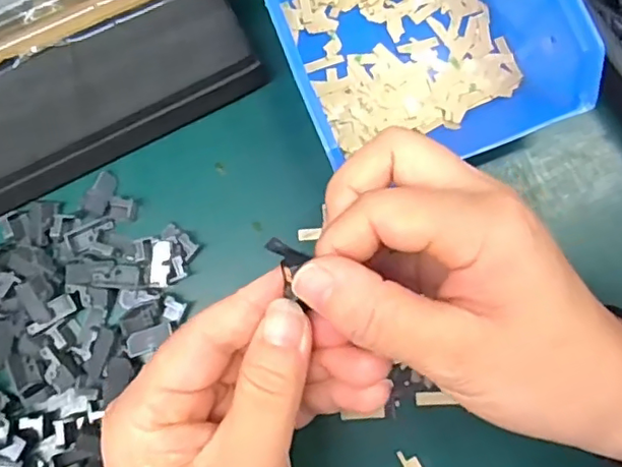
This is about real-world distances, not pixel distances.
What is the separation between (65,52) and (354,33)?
0.471ft

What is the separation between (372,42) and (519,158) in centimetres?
9.6

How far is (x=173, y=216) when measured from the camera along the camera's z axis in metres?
0.30

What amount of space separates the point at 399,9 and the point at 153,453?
0.754ft

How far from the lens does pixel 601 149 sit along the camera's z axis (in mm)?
290

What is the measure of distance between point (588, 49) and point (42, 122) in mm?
244

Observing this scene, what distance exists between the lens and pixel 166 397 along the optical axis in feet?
0.63

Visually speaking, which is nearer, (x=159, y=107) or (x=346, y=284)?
(x=346, y=284)

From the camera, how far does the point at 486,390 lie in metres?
0.18

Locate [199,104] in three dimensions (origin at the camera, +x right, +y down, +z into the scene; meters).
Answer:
(-0.054, -0.063, 0.280)

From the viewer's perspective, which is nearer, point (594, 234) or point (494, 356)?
point (494, 356)

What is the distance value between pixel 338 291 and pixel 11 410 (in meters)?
0.18

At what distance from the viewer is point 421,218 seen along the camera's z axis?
0.18 metres

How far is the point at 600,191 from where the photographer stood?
11.37 inches

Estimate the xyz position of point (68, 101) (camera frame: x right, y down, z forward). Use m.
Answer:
(-0.113, -0.062, 0.269)

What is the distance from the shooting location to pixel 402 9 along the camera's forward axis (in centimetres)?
29.2

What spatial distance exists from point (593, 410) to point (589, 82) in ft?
0.45

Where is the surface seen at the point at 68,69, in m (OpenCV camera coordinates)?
(-0.116, -0.079, 0.273)

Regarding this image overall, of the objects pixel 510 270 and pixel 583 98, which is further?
pixel 583 98

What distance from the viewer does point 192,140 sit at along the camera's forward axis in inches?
11.77

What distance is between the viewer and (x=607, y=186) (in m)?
0.29

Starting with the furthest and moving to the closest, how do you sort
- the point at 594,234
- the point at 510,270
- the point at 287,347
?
the point at 594,234 → the point at 287,347 → the point at 510,270

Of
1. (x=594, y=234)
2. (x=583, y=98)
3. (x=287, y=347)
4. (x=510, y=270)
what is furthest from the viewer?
(x=594, y=234)
